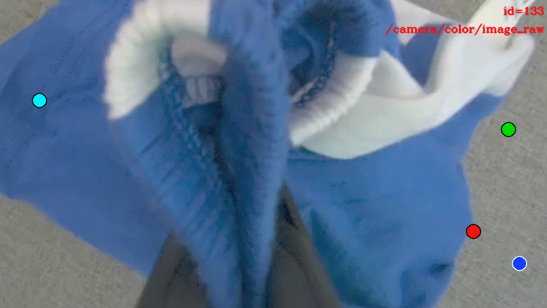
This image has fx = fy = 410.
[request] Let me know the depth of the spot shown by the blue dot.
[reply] 183 mm
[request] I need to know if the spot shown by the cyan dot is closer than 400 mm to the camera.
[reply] yes
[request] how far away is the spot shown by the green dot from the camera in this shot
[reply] 179 mm
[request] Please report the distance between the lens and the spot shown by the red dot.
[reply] 181 mm
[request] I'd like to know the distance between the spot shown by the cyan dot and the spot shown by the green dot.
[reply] 195 mm
